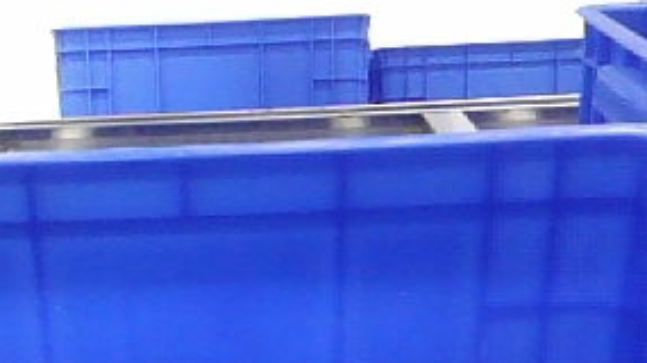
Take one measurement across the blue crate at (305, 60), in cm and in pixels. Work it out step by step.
Real size ~ 39.7 cm
Opposite edges: (59, 73), (365, 59)
Size in pixels = sqrt((365 - 59)**2 + (73 - 59)**2) = 306 px
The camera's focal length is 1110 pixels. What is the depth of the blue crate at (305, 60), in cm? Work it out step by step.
Depth = focal length * real size / size in pixels = 1110 * 39.7 / 306 = 144.0 cm
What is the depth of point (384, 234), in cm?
49.2
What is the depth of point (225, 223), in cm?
49.4
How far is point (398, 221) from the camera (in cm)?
48.9
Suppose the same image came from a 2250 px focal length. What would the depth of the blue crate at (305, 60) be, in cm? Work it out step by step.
Depth = focal length * real size / size in pixels = 2250 * 39.7 / 306 = 291.9 cm
